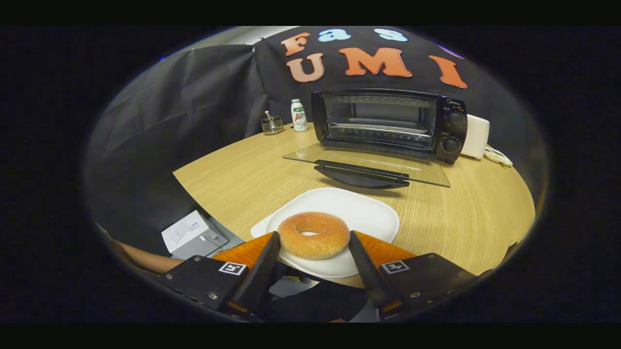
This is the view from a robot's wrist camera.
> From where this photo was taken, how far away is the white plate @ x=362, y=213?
It's roughly 7.4 in from the lens.
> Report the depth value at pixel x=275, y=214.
Depth: 7.5 in.
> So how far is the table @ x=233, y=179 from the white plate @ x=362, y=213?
11.6 in
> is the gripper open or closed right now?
open, fingers apart
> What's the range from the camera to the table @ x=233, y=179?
About 13.3 in from the camera.
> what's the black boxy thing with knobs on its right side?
a toaster oven
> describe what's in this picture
A gripper's two fingers sit on either side of a bagel or donut on a white plate, with an open black toaster oven behind it on a wooden table and colourful letters on a dark backdrop.
